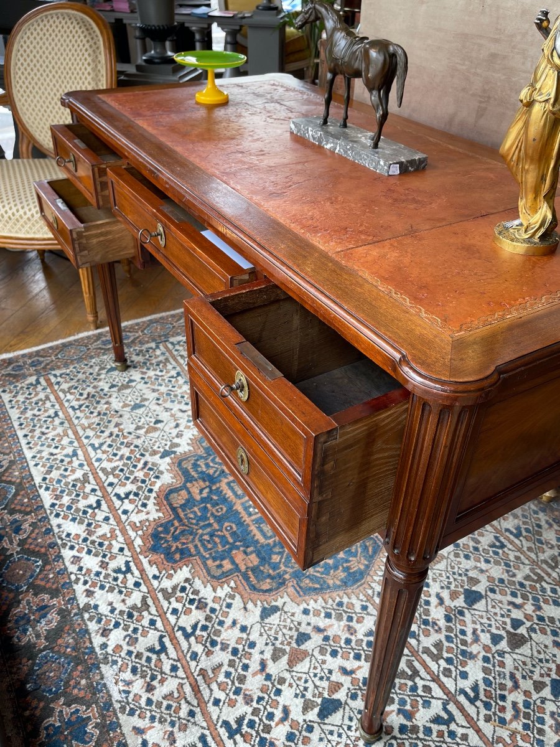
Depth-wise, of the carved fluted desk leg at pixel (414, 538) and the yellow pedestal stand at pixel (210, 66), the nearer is the carved fluted desk leg.
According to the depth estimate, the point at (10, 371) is 3.1 m from the camera.
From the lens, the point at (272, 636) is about 2.2 m away.
